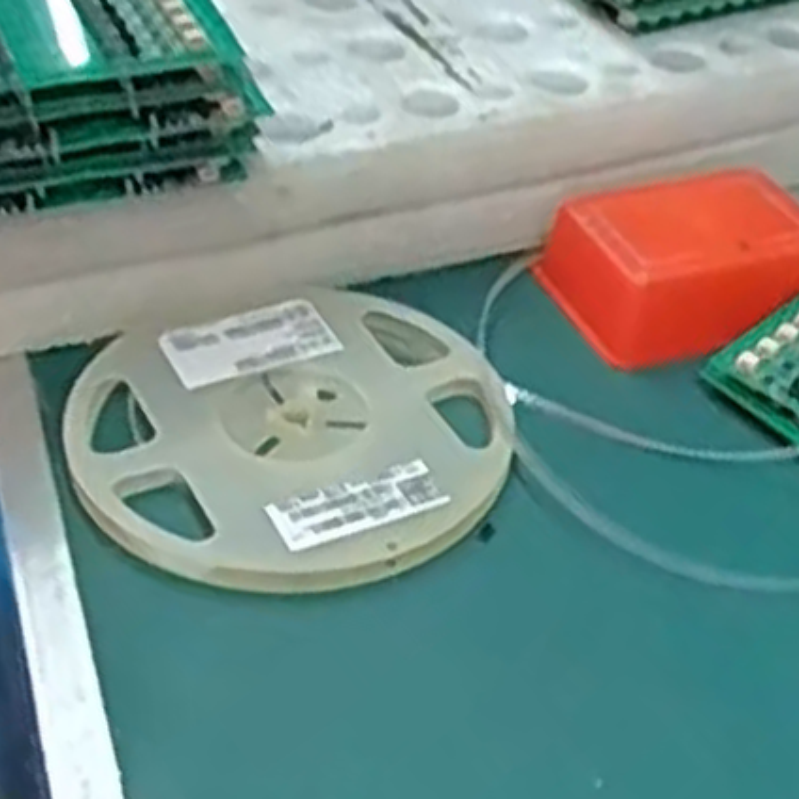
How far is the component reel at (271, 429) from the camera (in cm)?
55.0
